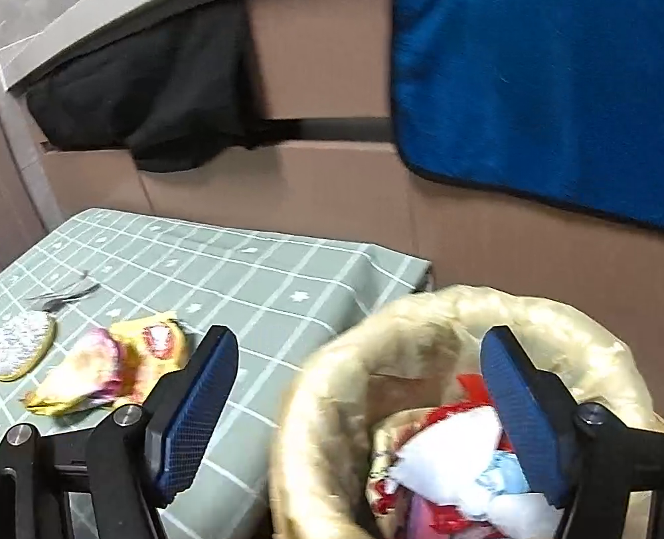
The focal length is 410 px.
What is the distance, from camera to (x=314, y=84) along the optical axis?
0.334 meters

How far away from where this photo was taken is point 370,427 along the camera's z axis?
0.932 feet

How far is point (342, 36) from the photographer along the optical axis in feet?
0.962

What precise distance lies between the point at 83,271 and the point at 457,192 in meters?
0.474

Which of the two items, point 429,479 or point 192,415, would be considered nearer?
point 192,415

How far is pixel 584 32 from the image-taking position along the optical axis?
196 mm

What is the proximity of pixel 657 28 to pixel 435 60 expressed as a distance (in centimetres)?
16.7

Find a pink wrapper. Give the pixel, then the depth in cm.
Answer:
(94, 364), 29.3 cm

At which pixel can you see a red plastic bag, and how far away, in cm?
(466, 387), 29.6 cm

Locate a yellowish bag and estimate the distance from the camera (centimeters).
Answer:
(592, 324), 24.4 centimeters

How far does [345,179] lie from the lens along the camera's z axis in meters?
0.382

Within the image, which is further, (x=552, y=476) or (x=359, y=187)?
(x=359, y=187)

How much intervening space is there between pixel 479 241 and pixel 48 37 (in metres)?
0.688

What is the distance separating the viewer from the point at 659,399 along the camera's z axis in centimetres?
34.0

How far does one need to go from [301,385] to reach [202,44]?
324 millimetres

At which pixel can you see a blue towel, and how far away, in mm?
[613,92], 209 mm

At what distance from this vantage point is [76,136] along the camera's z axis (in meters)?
0.589

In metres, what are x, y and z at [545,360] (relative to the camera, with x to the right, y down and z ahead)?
(0.150, 0.069, 0.258)

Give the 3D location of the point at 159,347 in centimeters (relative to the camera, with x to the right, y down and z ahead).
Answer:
(-14.7, 6.9, 32.4)

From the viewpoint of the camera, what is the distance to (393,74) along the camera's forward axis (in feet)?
0.914

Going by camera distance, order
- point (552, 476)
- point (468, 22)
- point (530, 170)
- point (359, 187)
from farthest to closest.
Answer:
point (359, 187) → point (530, 170) → point (468, 22) → point (552, 476)
